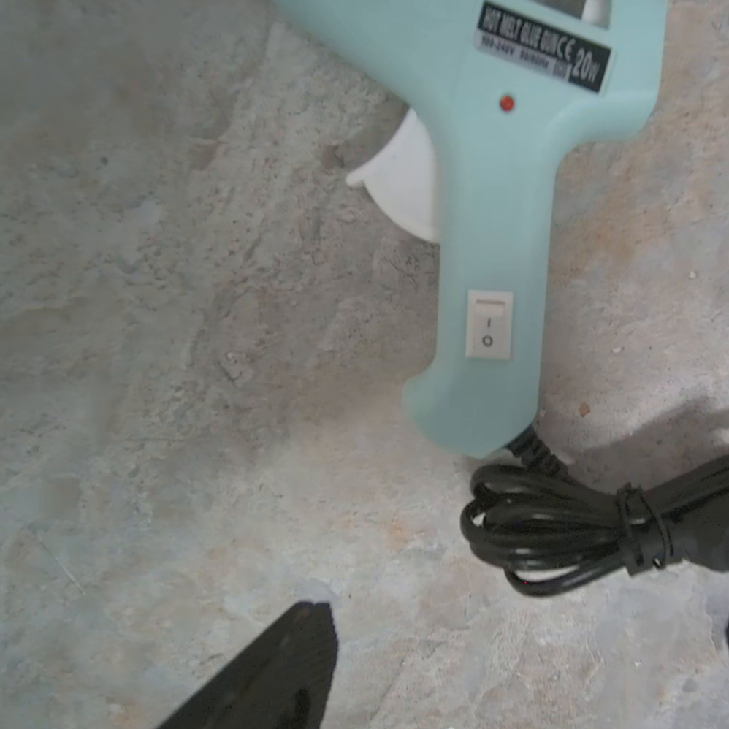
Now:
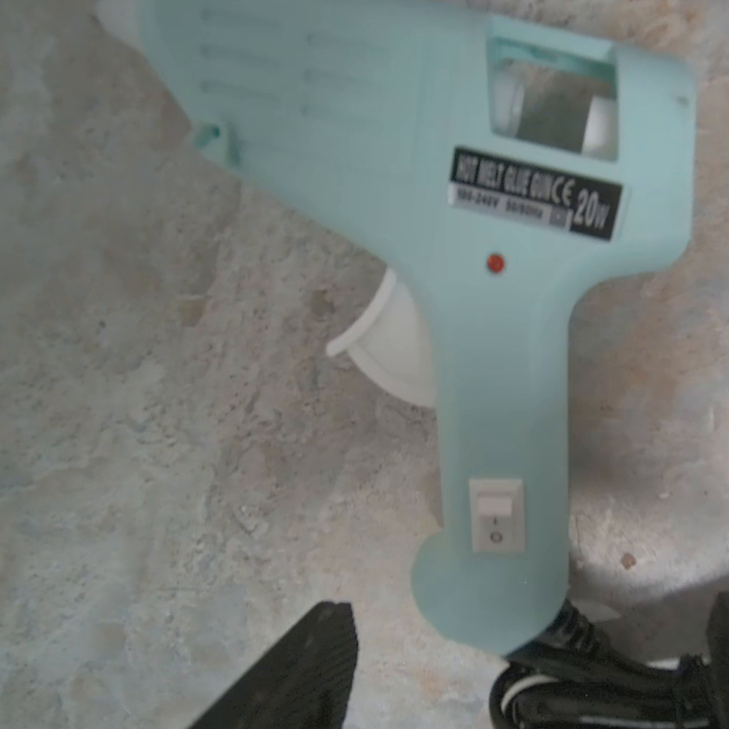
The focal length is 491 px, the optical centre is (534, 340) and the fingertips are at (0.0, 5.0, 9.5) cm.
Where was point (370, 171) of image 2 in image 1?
[410, 13]
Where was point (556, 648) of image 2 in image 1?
[522, 467]
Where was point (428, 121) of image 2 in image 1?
out of view
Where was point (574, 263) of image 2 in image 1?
[569, 110]
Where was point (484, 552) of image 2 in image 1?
[475, 356]
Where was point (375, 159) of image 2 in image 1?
[415, 3]
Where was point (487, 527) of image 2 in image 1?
[481, 330]
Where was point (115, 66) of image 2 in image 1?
out of view
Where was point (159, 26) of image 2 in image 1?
out of view
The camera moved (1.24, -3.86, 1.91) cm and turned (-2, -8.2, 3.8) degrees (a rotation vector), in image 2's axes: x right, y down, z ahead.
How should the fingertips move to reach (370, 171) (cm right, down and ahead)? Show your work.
Match in image 1: (410, 13)
Lens distortion: small
Without the rotation = (410, 13) rotated by (2, 8.2, -3.8) degrees = (459, 4)
Parallax in y = 4 - 171 = -167 px
Pixels from centre = 4 - 340 = -336 px
Depth = (focal length * move down - pixels from centre * move ahead) / parallax = (491 * (-3.86) - (-336) * 1.91) / (-167) = (-1895.26 - (-641.76)) / (-167) = -1253.5 / (-167) = 7.5 cm
Right of the camera: about -2.5 cm
Down from the camera: about -2.4 cm
From the fingertips = (right, down, depth) - fingertips = (-2.5, -2.4, 7.5) - (0.0, 5.0, 9.5) = (-2.5, -7.4, -2.0) cm
Would closing now pinch that exact spot? no
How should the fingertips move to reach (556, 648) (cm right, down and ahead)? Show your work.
Match in image 1: (522, 467)
Lens distortion: small
Without the rotation = (522, 467) rotated by (2, 8.2, -3.8) degrees = (600, 448)
Parallax in y = 448 - 648 = -200 px
Pixels from centre = 448 - 340 = 108 px
Depth = (focal length * move down - pixels from centre * move ahead) / parallax = (491 * (-3.86) - 108 * 1.91) / (-200) = (-1895.26 - 206.28) / (-200) = -2101.54 / (-200) = 10.5 cm
Right of the camera: about 0.5 cm
Down from the camera: about 6.1 cm
From the fingertips = (right, down, depth) - fingertips = (0.5, 6.1, 10.5) - (0.0, 5.0, 9.5) = (0.5, 1.1, 1.0) cm
Would closing now pinch that exact spot? maybe
